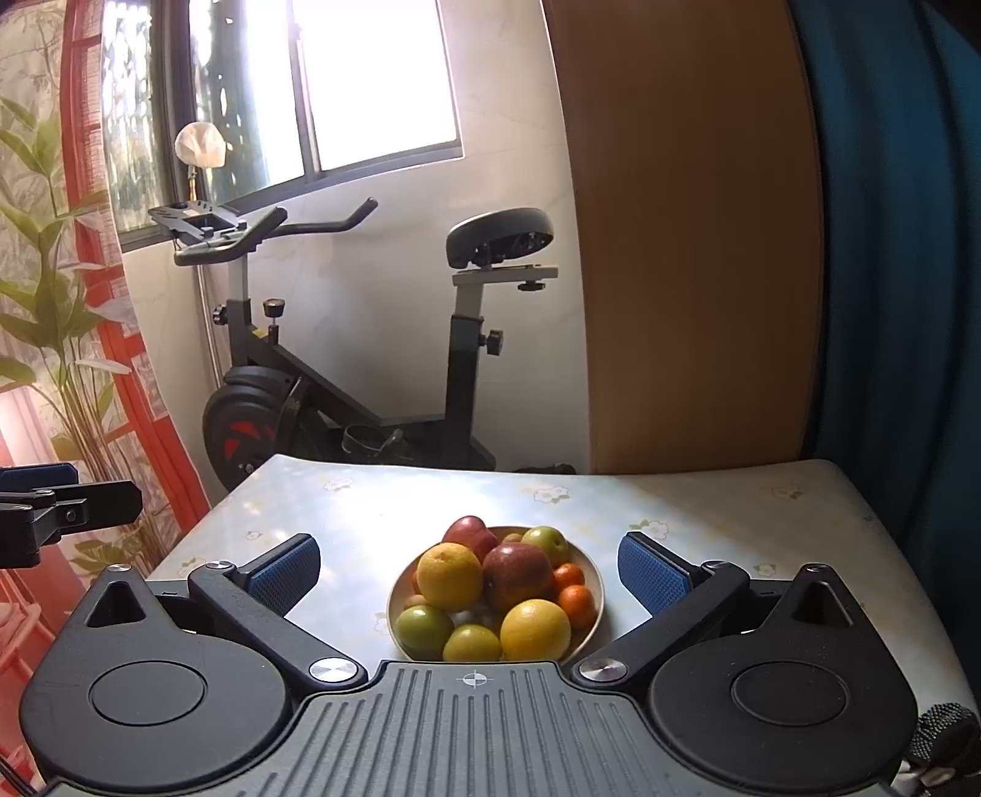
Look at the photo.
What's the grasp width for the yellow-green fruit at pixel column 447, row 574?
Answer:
54 millimeters.
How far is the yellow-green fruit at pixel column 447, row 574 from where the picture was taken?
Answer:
361 millimeters.
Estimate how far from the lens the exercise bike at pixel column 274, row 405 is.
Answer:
1072 millimeters.
